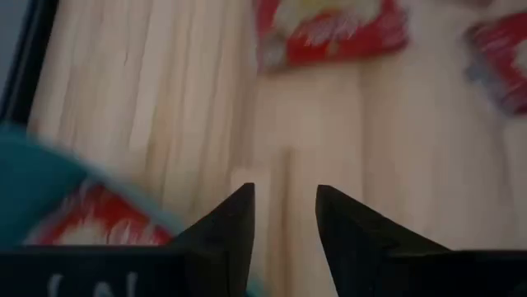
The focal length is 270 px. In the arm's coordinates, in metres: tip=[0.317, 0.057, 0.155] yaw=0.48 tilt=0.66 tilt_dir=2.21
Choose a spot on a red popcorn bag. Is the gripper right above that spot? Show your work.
Red popcorn bag: at (311, 31)
Going straight down, the gripper lands at: (296, 218)
Error right in the picture ≈ 0.024 m
Error up in the picture ≈ 0.197 m
Picture right, in the arm's axes = (cos(yaw), sin(yaw)) = (cos(0.48), sin(0.48)) = (0.887, 0.462)
Picture up, in the arm's axes = (-sin(yaw), cos(yaw)) = (-0.462, 0.887)
Move = error right * picture right + error up * picture up = 0.024 * (0.887, 0.462) + 0.197 * (-0.462, 0.887) = (-0.070, 0.186) m
Goal = tip + move = (0.317, 0.057) + (-0.070, 0.186) = (0.247, 0.243) m
Length of the move = sqrt((-0.070)^2 + 0.186^2) = 0.199 m
Lined up (within 0.02 m)? 0.199 >= 0.02, so no
